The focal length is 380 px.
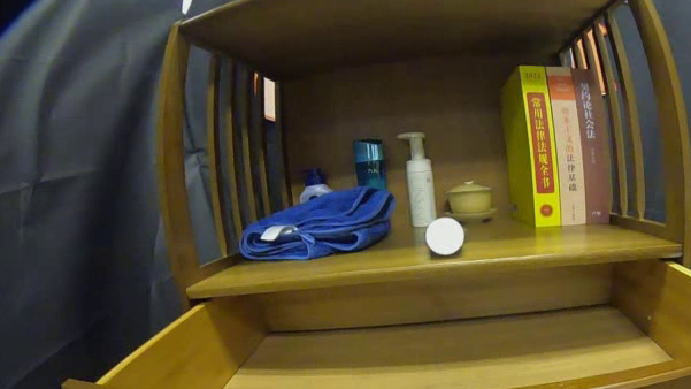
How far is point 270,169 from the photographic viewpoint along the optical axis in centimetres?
70.6

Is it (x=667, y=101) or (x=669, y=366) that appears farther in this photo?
(x=667, y=101)

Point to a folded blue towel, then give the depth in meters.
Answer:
(317,223), 0.472 meters

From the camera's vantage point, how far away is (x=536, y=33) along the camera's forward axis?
51.7 cm

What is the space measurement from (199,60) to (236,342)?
2.965ft

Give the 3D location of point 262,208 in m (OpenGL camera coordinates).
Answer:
(-0.140, -0.021, -0.628)

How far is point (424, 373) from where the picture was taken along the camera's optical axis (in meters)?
0.326

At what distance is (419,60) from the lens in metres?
0.671

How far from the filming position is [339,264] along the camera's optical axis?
398mm

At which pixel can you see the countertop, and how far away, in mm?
[536, 246], 340 mm

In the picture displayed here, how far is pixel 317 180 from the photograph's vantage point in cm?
69.4

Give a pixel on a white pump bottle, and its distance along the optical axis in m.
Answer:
[420, 178], 0.637 m

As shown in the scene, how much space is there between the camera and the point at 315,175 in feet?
2.281

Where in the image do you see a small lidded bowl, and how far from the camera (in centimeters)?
(469, 198), 58.1 centimeters

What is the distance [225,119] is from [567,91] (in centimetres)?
49.0

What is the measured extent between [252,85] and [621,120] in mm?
574

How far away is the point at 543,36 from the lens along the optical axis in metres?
0.523

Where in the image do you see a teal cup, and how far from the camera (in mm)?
[369, 162], 649 mm

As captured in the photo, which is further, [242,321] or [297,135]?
[297,135]

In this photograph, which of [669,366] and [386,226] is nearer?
[669,366]

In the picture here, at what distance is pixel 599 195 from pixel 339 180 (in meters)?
0.447

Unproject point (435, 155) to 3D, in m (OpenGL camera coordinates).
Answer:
(0.154, 0.082, -0.662)
